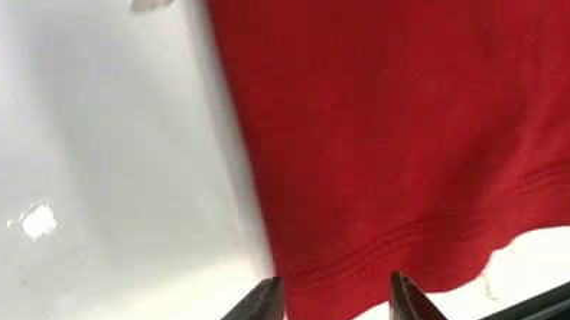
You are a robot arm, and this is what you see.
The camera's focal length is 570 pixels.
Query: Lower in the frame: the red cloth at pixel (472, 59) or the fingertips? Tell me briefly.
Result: In the frame, the fingertips appear lower than the red cloth at pixel (472, 59).
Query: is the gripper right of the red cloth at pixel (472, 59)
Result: no
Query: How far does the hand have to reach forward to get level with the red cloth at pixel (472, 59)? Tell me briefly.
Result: Around 2.1 inches forward.
